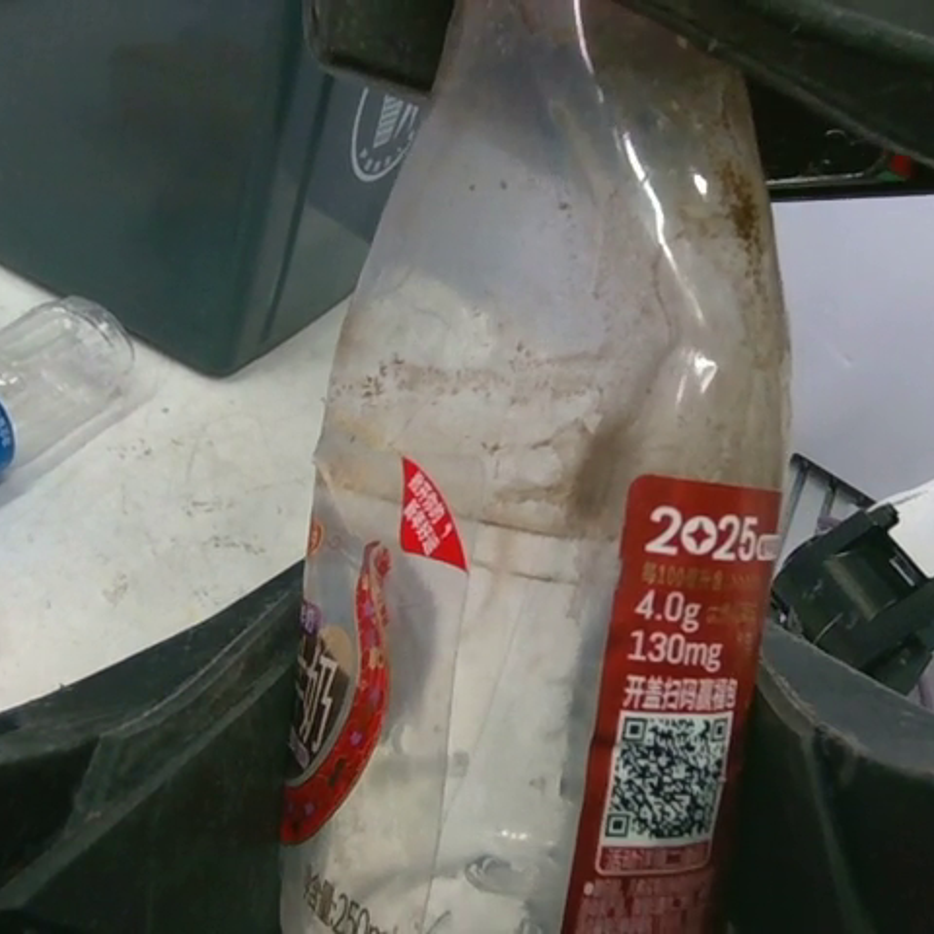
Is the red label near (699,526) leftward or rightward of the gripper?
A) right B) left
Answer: A)
